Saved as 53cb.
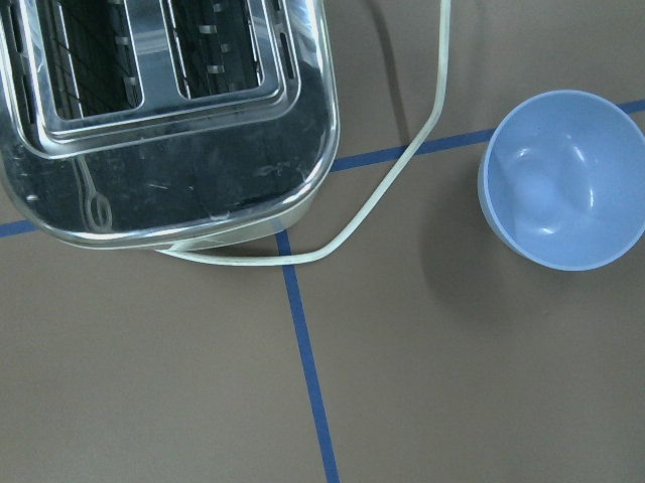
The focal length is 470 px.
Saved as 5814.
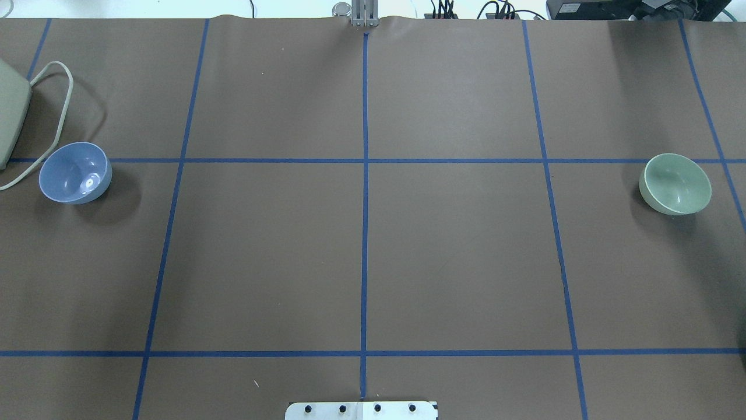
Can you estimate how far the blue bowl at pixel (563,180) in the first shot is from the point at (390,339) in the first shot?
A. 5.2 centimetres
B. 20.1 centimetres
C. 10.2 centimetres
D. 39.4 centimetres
B
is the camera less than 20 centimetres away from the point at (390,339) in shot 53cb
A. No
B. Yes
A
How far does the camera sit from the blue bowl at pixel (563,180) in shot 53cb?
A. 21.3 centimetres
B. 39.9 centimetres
B
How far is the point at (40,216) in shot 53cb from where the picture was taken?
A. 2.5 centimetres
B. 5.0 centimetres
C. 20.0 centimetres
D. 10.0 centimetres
C
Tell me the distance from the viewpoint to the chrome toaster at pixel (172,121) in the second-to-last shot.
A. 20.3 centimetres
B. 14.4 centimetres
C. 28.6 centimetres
A
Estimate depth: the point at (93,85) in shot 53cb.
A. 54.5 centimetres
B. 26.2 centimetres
B
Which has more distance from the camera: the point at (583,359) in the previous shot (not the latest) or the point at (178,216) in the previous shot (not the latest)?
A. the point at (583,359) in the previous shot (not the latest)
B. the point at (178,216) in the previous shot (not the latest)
A
